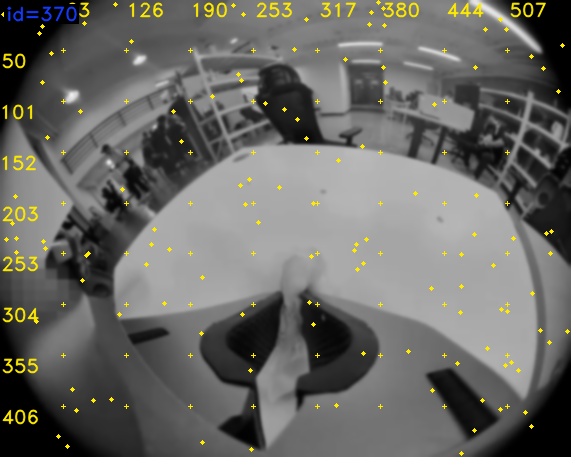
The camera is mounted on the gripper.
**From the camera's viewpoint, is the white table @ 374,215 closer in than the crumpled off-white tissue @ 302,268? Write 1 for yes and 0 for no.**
0

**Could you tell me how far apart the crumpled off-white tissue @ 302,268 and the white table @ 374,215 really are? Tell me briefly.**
About 11.3 centimeters.

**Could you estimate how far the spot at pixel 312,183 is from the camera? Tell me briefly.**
Estimated at 21.6 centimeters.

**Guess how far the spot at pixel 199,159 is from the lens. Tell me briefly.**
Depth: 270.2 centimeters.

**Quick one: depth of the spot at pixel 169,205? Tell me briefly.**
I'd estimate 30.7 centimeters.

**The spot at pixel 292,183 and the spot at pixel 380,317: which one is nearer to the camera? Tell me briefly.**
The spot at pixel 380,317, by the look of it.

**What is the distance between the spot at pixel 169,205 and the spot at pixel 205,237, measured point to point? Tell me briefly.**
~26.3 centimeters

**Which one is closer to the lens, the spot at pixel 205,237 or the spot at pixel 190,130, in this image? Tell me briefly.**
The spot at pixel 205,237.

